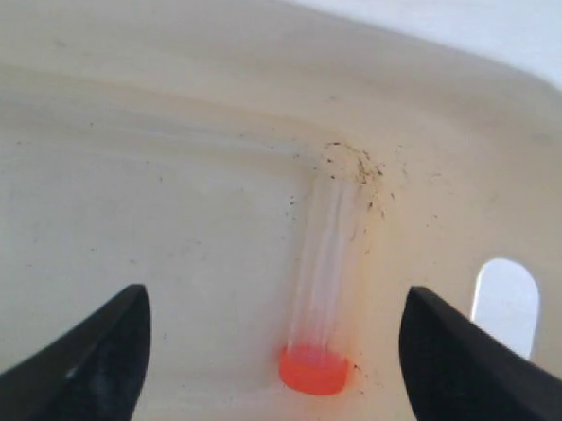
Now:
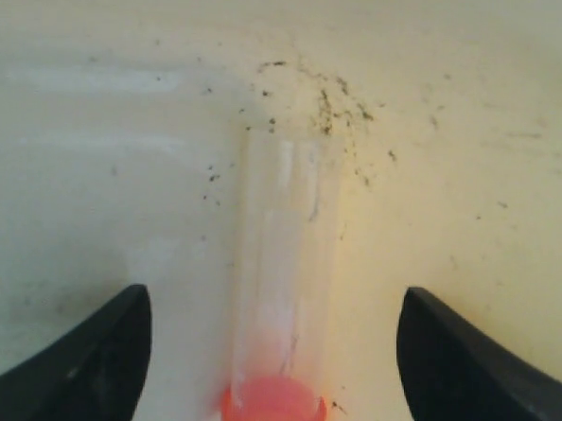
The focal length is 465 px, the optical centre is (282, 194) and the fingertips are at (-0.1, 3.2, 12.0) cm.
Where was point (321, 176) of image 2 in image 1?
[357, 211]
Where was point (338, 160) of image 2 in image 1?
[368, 201]
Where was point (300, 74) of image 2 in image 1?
[348, 149]
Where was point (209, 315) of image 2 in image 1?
[280, 286]
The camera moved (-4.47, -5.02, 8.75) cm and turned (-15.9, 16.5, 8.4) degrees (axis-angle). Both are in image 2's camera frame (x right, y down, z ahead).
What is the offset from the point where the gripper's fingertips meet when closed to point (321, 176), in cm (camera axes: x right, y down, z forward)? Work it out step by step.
Same point in image 1: (357, 211)
Lens distortion: small
Corrected for the turn = (357, 211) rotated by (15.9, -16.5, -8.4) degrees = (214, 78)
Parallax in x = 214 - 321 = -107 px
Pixels from centre = 214 - 282 = -68 px
Depth = (focal length × move right - pixels from centre × move ahead) / parallax = (465 × (-4.47) - (-68) × 8.75) / (-107) = (-2078.55 - (-595)) / (-107) = -1483.55 / (-107) = 13.9 cm
Right of the camera = (x - centre x) × depth / focal length = (321 - 282) × 13.9 / 465 = 1.2 cm
Down from the camera = (y - centre y) × depth / focal length = (176 - 194) × 13.9 / 465 = -0.5 cm
From the fingertips = (right, down, depth) - fingertips = (1.2, -0.5, 13.9) - (-0.1, 3.2, 12.0) = (1.3, -3.7, 1.9) cm
If I closed now, would that point be between the fingertips? no
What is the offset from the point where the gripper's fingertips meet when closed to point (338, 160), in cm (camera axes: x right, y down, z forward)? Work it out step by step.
Same point in image 1: (368, 201)
Lens distortion: small
Corrected for the turn = (368, 201) rotated by (15.9, -16.5, -8.4) degrees = (224, 66)
Parallax in x = 224 - 338 = -114 px
Pixels from centre = 224 - 282 = -58 px
Depth = (focal length × move right - pixels from centre × move ahead) / parallax = (465 × (-4.47) - (-58) × 8.75) / (-114) = (-2078.55 - (-507.5)) / (-114) = -1571.05 / (-114) = 13.8 cm
Right of the camera = (x - centre x) × depth / focal length = (338 - 282) × 13.8 / 465 = 1.7 cm
Down from the camera = (y - centre y) × depth / focal length = (160 - 194) × 13.8 / 465 = -1.0 cm
From the fingertips = (right, down, depth) - fingertips = (1.7, -1.0, 13.8) - (-0.1, 3.2, 12.0) = (1.8, -4.2, 1.8) cm
If I closed now, would that point be between the fingertips? no
